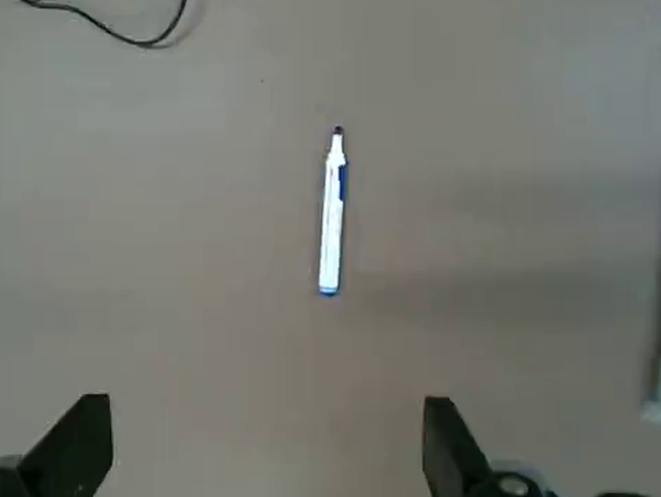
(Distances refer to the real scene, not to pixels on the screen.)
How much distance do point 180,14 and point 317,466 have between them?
1.304ft

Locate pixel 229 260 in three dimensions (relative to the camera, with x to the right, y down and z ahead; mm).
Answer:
(-85, 10, 443)

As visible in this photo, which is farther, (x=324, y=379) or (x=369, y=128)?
(x=324, y=379)

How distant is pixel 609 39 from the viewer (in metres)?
0.406

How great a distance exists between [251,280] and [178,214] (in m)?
0.082

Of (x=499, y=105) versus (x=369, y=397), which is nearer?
(x=499, y=105)

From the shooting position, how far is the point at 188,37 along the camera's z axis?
0.412 metres

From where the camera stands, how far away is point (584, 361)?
0.452 metres

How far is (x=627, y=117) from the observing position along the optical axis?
0.416 metres

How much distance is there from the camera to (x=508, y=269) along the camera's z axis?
0.440 m

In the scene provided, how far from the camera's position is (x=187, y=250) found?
443 millimetres

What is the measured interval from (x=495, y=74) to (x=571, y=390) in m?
0.266

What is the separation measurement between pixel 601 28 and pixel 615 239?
0.533ft

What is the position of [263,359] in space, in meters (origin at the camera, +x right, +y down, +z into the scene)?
(-0.058, 0.095, 0.458)

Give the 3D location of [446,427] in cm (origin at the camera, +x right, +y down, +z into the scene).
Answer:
(2.6, 4.0, 12.2)

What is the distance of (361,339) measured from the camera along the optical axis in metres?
0.453

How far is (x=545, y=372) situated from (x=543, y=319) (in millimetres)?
46

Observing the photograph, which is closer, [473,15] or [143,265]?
[473,15]

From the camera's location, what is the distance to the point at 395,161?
1.397ft

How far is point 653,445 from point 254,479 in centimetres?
34.1

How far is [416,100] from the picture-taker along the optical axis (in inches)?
16.42
